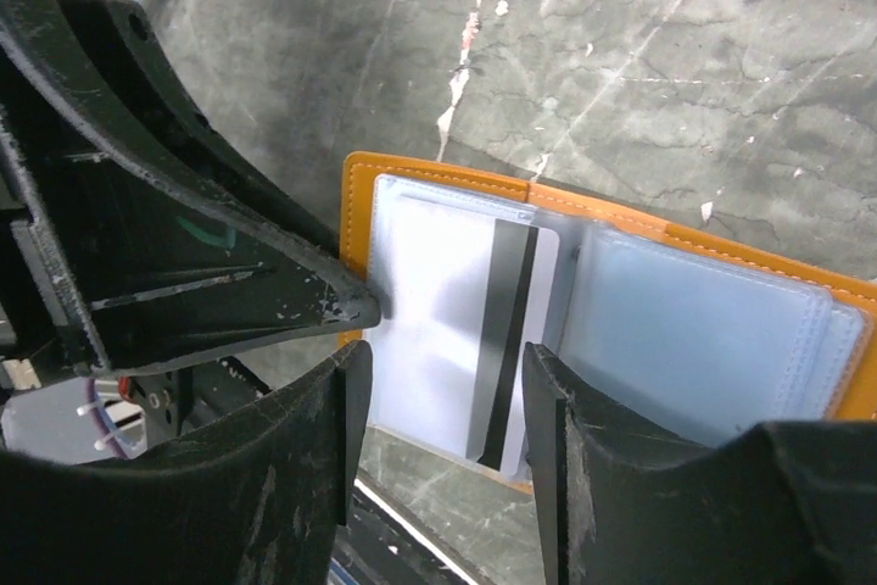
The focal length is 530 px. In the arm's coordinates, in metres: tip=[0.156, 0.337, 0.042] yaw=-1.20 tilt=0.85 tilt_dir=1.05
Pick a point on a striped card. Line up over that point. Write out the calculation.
Striped card: at (478, 317)
Spot straight below the gripper: (485, 337)
Error right in the image: about -0.002 m
Error up in the image: about 0.006 m
Image right, in the arm's axes = (cos(yaw), sin(yaw)) = (cos(-1.20), sin(-1.20)) = (0.362, -0.932)
Image up, in the arm's axes = (-sin(yaw), cos(yaw)) = (0.932, 0.362)
Move = error right * image right + error up * image up = -0.002 * (0.362, -0.932) + 0.006 * (0.932, 0.362) = (0.005, 0.004) m
Goal = tip + move = (0.156, 0.337) + (0.005, 0.004) = (0.161, 0.341) m
Length of the move = sqrt(0.005^2 + 0.004^2) = 0.006 m
Lined up before moving (within 0.02 m)? 0.006 < 0.02, so yes
